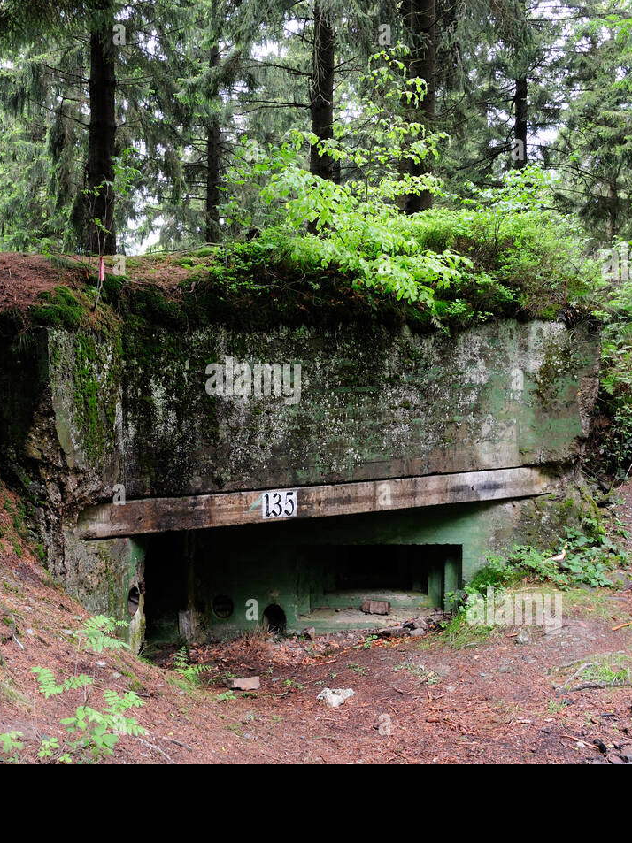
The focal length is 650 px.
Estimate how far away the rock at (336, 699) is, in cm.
642.2
